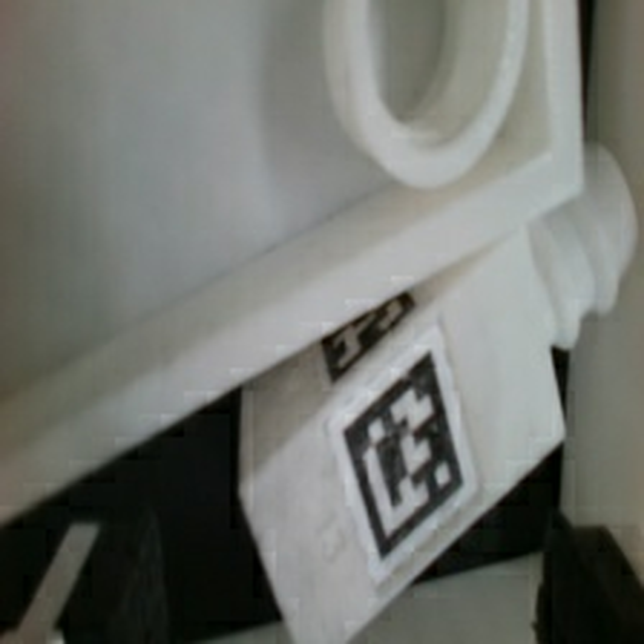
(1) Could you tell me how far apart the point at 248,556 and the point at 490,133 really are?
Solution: 85 millimeters
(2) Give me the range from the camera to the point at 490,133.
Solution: 84 millimeters
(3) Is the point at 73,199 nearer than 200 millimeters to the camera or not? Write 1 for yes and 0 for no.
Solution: 1
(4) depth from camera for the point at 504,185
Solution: 86 millimeters
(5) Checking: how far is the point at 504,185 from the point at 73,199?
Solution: 89 millimeters
